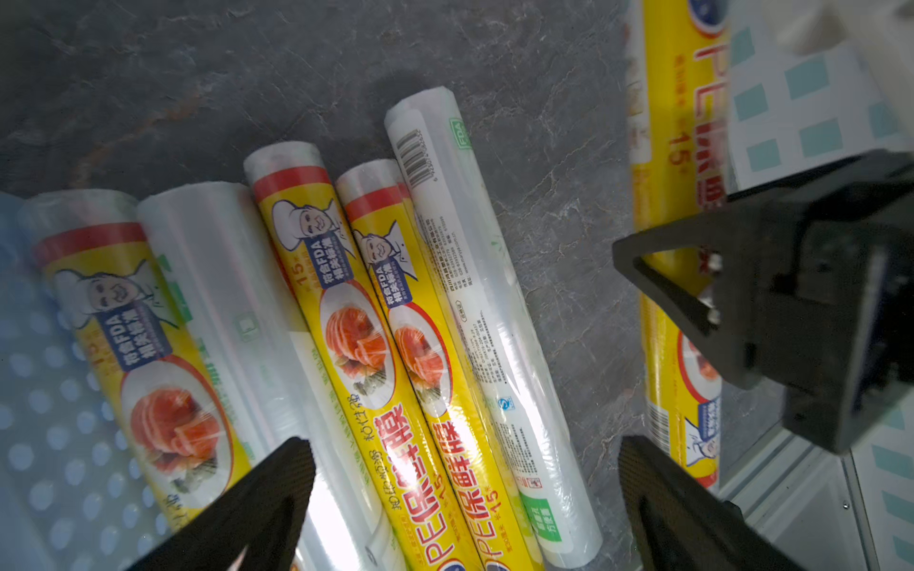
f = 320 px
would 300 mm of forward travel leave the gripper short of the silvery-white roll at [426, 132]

no

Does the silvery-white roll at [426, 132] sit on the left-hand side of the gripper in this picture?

yes

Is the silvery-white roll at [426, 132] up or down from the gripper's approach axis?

up

